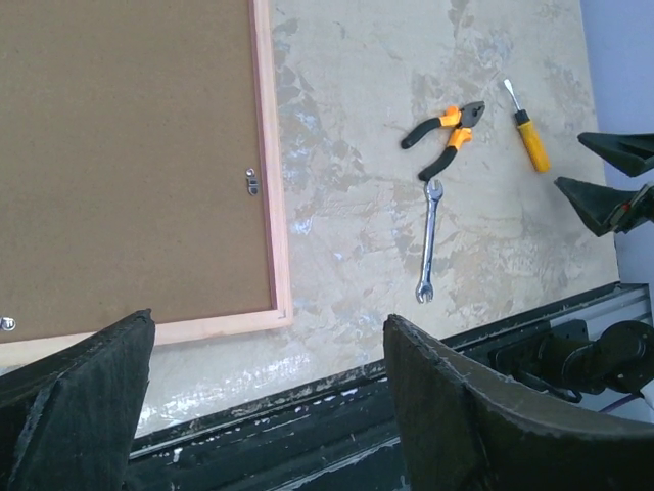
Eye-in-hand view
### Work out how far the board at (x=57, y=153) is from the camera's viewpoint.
~28.7 cm

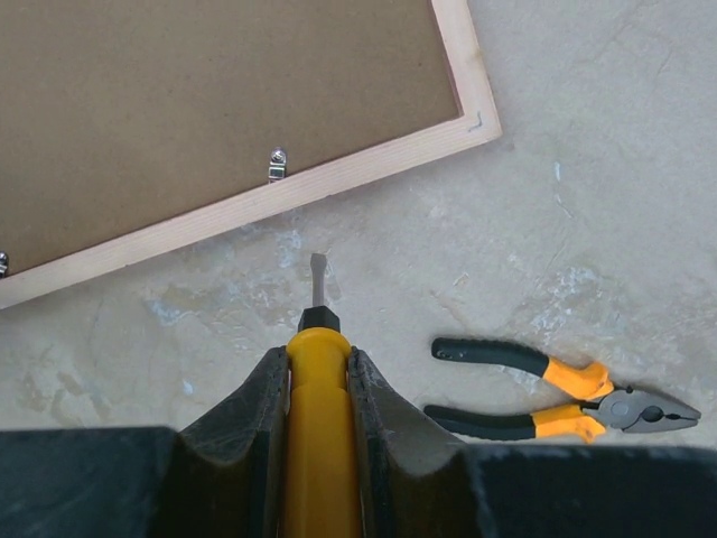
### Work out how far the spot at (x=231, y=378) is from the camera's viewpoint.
~27.7 cm

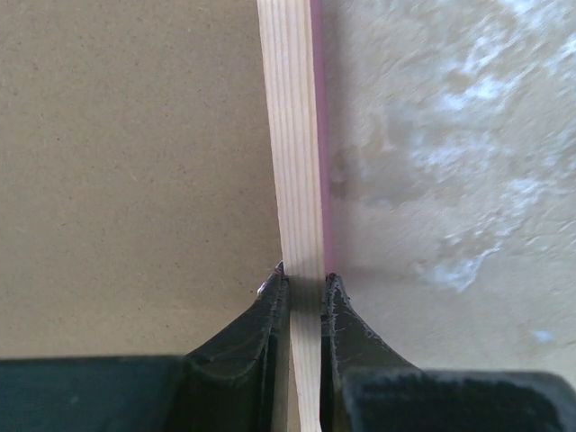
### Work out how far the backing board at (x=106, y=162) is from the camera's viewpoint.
~16.1 cm

